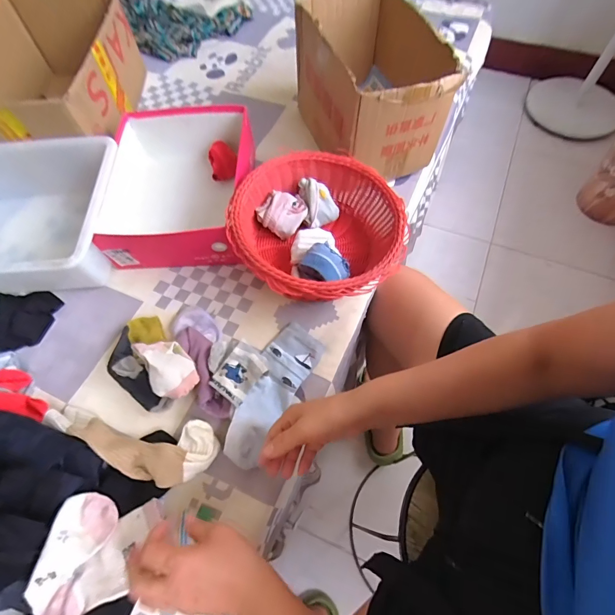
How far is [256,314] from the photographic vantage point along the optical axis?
61.2cm

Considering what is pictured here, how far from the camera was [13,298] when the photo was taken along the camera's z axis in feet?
2.076

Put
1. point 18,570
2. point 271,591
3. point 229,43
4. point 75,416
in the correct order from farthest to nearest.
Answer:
point 229,43 > point 75,416 > point 18,570 > point 271,591

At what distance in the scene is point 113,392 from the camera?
1.849 ft

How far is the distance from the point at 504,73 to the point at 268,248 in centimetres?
139.2

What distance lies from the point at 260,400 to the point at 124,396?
8.28 inches

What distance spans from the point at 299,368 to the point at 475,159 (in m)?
1.356

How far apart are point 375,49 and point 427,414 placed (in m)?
0.778

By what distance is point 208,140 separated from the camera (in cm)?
74.5

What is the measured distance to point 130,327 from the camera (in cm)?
59.3

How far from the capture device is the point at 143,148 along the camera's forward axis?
744 mm

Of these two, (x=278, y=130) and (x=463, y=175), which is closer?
(x=278, y=130)

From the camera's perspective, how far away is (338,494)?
0.884 metres

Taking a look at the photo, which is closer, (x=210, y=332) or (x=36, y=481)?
(x=36, y=481)

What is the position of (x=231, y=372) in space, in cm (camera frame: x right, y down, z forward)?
(-11.0, 9.2, 52.6)

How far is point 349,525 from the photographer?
2.808 ft

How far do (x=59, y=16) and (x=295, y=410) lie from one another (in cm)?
102.3

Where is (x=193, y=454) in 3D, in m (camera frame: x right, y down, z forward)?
(-0.147, 0.190, 0.475)

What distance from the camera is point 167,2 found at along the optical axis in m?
1.079

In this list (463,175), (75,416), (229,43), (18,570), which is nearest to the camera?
(18,570)

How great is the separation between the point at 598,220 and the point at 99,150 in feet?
4.771

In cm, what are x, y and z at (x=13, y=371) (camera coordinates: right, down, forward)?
(-45.3, 9.8, 56.5)

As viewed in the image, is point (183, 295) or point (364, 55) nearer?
point (183, 295)
